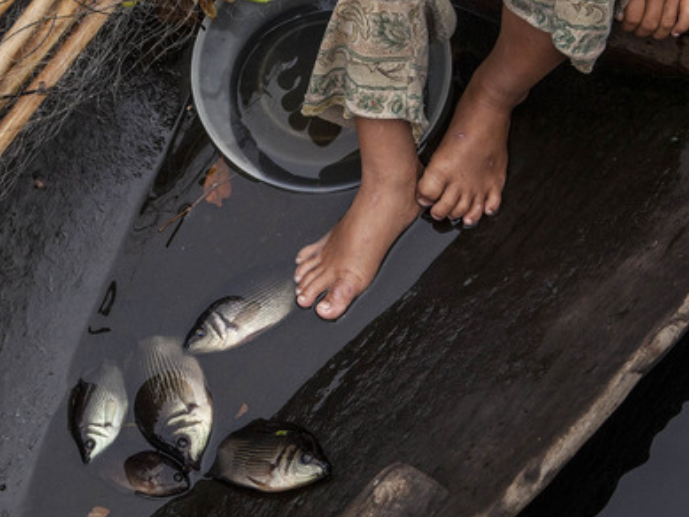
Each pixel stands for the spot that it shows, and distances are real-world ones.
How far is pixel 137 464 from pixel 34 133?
91cm

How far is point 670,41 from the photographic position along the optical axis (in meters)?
2.54

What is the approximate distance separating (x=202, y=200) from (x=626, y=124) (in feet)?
3.68

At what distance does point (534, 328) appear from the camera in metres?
2.46

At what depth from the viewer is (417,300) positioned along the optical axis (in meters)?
2.76

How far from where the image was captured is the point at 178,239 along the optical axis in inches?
115

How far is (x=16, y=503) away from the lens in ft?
8.67

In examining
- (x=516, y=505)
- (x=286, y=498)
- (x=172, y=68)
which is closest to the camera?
(x=516, y=505)

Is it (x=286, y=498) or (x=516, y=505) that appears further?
(x=286, y=498)

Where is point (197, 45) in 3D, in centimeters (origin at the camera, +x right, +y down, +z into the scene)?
(-40, -58, 287)

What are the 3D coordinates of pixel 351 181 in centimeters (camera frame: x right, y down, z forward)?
(2, -21, 292)

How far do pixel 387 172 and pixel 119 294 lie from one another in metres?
0.82

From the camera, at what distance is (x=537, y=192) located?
8.91ft

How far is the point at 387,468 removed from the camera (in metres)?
2.29

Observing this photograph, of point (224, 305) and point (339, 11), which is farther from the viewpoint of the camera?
point (224, 305)

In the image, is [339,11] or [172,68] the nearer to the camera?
[339,11]

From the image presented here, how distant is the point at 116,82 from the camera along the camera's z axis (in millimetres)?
2786

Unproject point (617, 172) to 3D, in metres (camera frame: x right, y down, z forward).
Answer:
(0.64, -0.20, 2.62)

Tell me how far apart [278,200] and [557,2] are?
102 centimetres

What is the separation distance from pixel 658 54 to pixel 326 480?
1.26m

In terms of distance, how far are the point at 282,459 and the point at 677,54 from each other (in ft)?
4.30

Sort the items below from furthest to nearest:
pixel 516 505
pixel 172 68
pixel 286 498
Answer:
1. pixel 172 68
2. pixel 286 498
3. pixel 516 505

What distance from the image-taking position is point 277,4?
2.98 m
